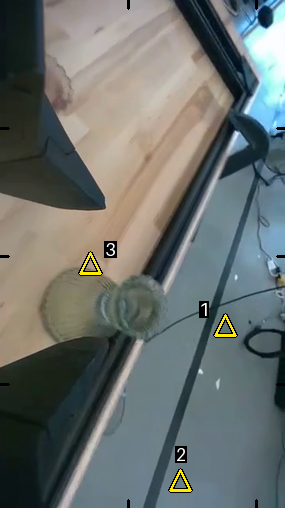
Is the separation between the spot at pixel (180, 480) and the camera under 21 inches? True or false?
false
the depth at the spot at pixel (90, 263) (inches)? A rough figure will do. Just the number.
9
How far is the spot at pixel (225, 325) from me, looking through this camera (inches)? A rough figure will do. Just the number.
66
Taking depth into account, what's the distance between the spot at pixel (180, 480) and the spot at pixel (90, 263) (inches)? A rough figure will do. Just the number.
59
